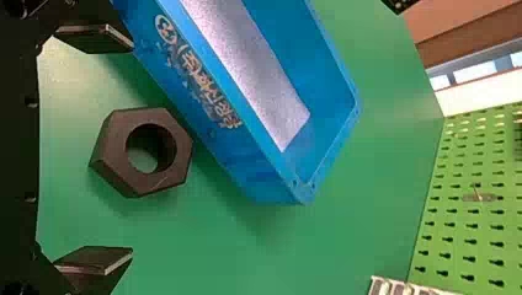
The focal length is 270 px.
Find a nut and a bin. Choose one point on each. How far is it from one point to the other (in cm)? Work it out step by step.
Nut: pixel (111, 148), depth ≈ 23.9 cm
Bin: pixel (245, 162), depth ≈ 33.6 cm
Gap across the image ≈ 11.7 cm
Depth gap = 33.6 - 23.9 = 9.7 cm
Straight-line distance = √(gap across the image² + depth gap²) = √(11.7² + 9.7²) = 15.2 cm
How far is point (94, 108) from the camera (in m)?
0.280
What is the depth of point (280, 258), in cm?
42.0
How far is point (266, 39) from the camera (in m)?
0.450
